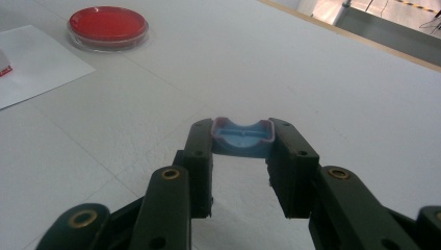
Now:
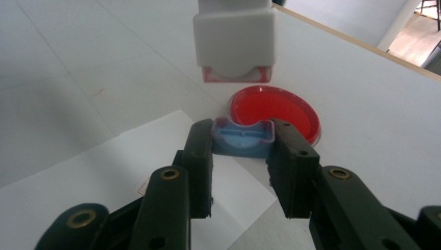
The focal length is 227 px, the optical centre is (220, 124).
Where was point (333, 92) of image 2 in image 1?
[182, 15]
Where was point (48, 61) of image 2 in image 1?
out of view
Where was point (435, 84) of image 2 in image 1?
[274, 10]
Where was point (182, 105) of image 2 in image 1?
[34, 24]
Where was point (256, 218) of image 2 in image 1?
[75, 79]
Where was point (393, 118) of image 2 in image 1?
[224, 29]
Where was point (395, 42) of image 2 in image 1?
[320, 7]
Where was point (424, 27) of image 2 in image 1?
out of view
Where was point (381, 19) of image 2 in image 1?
out of view
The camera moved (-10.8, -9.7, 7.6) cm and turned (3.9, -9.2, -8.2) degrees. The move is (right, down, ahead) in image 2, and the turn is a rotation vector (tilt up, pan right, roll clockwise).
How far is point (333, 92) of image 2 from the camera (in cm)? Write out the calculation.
Same point in image 1: (182, 15)
Lens distortion: small
With the camera's turn undone = (182, 15) rotated by (-3.9, 9.2, 8.2) degrees = (233, 33)
Disparity in x = 233 − 333 = -100 px
Pixels from centre = 233 − 220 = 13 px
Depth = (focal length × move right − pixels from centre × move ahead) ÷ disparity = (227 × (-10.8) − 13 × 7.6) ÷ (-100) = (-2451.6 − 98.8) ÷ (-100) = -2550.4 ÷ (-100) = 25.5 cm
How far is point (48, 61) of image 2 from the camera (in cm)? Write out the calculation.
Same point in image 1: out of view, so can't triangulate
Estimated depth ≈ 21.2 cm
